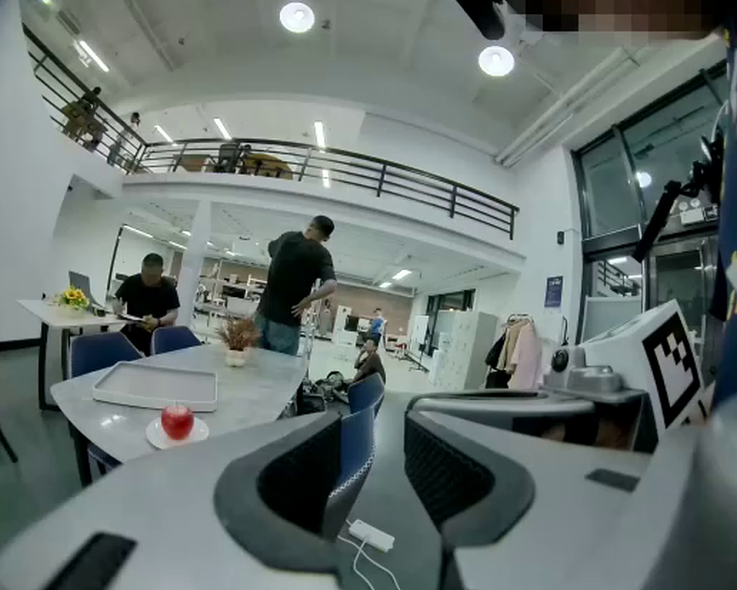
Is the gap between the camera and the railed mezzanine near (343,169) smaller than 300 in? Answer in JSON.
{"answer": true}
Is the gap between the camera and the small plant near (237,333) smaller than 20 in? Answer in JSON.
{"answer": false}
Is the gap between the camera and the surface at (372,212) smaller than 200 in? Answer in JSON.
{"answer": true}
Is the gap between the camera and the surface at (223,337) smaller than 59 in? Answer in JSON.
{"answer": true}
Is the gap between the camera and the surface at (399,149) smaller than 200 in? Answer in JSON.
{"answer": true}
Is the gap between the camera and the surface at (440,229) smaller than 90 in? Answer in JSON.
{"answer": false}
